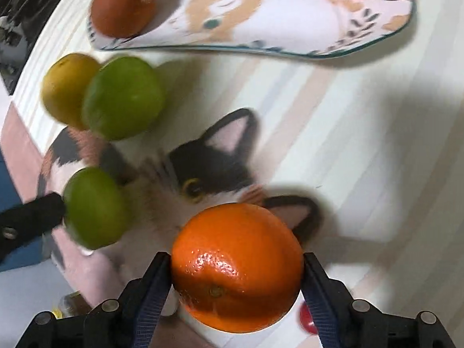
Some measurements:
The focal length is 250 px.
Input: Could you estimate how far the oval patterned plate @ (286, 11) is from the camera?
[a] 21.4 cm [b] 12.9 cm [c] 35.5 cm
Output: [b] 12.9 cm
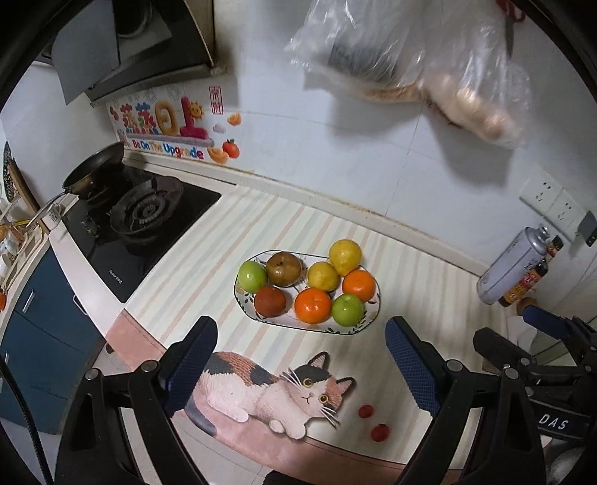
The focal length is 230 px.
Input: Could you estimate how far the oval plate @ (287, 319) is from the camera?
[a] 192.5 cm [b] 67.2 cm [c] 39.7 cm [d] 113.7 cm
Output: [c] 39.7 cm
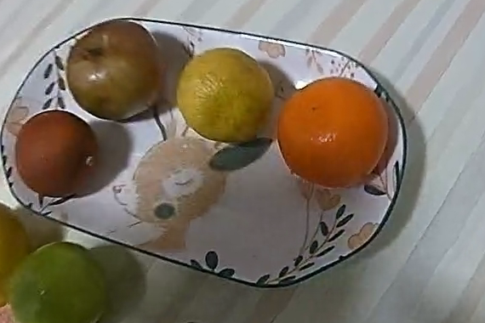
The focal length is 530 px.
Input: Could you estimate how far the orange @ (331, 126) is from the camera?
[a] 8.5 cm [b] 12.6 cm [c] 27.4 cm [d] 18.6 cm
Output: [c] 27.4 cm
